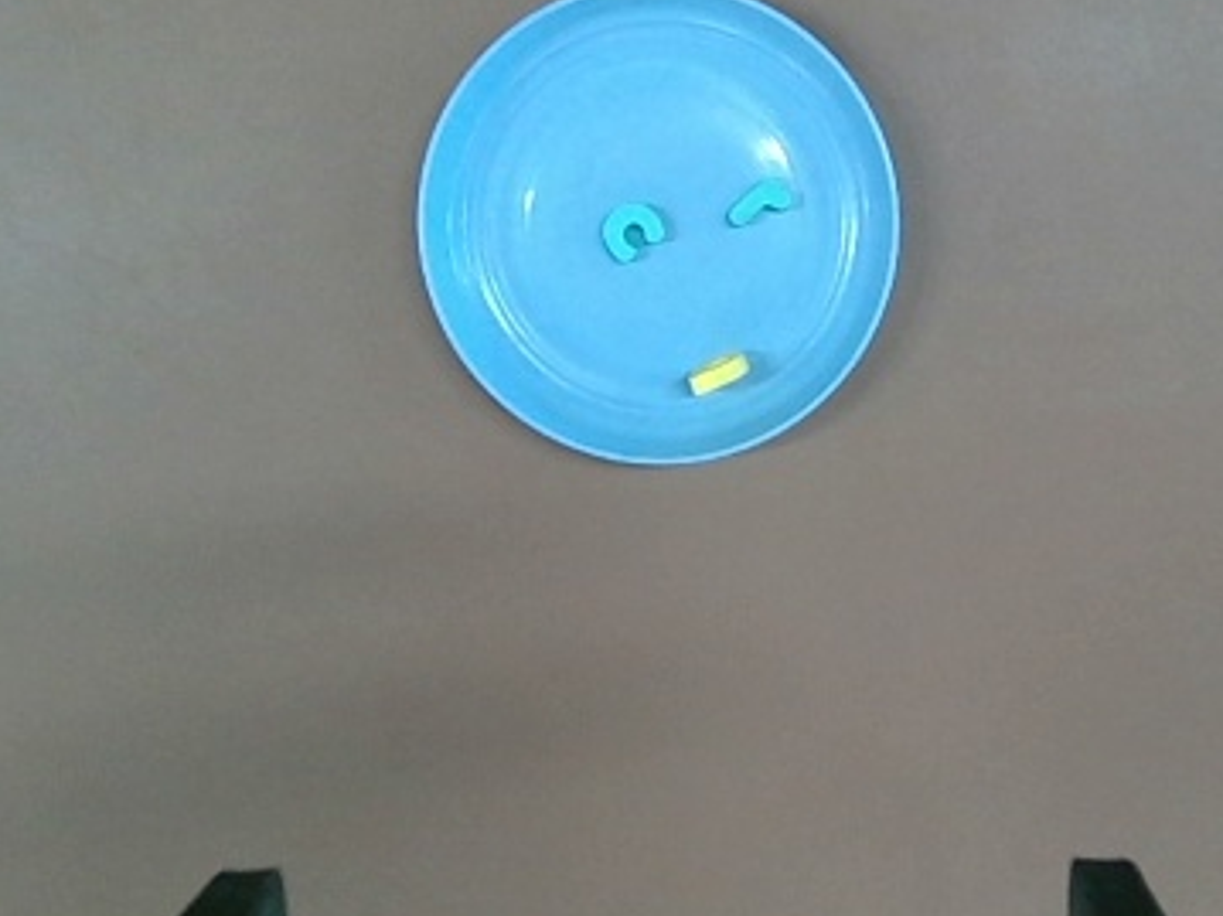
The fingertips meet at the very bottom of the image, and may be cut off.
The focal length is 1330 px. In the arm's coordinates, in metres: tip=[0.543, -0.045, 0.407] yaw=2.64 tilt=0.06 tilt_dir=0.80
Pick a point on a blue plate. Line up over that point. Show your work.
Blue plate: at (522, 246)
Spot straight below the gripper: (760, 408)
Offset right in the image: about -0.098 m
Offset up in the image: about 0.071 m
Image right, in the arm's axes = (cos(yaw), sin(yaw)) = (cos(2.64), sin(2.64)) = (-0.877, 0.481)
Image up, in the arm's axes = (-sin(yaw), cos(yaw)) = (-0.481, -0.877)
Move = offset right * image right + offset up * image up = -0.098 * (-0.877, 0.481) + 0.071 * (-0.481, -0.877) = (0.052, -0.109) m
Target = tip + move = (0.543, -0.045) + (0.052, -0.109) = (0.595, -0.154) m
Distance to move = sqrt(0.052^2 + (-0.109)^2) = 0.121 m
Lined up before the move (within 0.02 m)? 0.121 >= 0.02, so no
